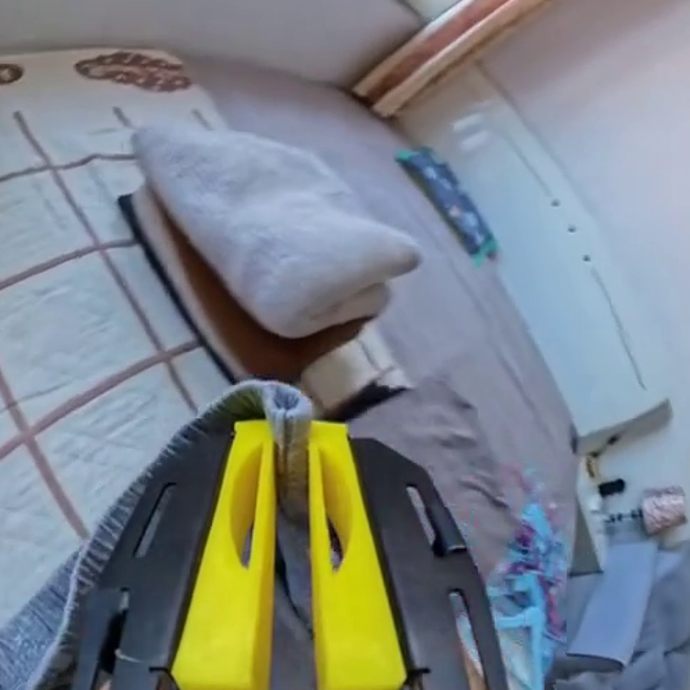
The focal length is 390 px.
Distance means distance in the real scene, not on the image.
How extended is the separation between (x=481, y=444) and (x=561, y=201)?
147.2cm

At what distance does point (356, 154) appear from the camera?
4.029 feet

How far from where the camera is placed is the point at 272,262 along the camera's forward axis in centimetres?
38.6

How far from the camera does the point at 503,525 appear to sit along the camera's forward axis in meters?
0.492

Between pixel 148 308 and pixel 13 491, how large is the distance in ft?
0.867

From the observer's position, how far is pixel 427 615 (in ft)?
0.197

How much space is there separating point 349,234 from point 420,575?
0.416 m

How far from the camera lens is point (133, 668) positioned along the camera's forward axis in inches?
1.69

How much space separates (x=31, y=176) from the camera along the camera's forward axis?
422mm

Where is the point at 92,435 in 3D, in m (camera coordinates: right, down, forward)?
(-0.251, 0.075, 0.330)

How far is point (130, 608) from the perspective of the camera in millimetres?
53

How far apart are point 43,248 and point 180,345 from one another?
214mm

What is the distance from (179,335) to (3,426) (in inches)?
9.05

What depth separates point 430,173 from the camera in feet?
4.881

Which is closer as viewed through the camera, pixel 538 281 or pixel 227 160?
pixel 227 160

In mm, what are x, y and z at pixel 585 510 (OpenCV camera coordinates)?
(1144, 670, 1522)

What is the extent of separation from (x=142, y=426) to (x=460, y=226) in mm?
1409

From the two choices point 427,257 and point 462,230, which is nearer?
point 427,257

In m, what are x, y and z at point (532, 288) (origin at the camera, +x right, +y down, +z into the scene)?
(0.817, -0.286, 1.668)

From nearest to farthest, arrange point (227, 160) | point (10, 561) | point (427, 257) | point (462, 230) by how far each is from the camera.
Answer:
point (10, 561)
point (227, 160)
point (427, 257)
point (462, 230)

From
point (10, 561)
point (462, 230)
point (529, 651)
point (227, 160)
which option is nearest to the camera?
point (10, 561)

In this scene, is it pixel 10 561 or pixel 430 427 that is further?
pixel 430 427

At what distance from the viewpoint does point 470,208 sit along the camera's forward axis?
5.313ft
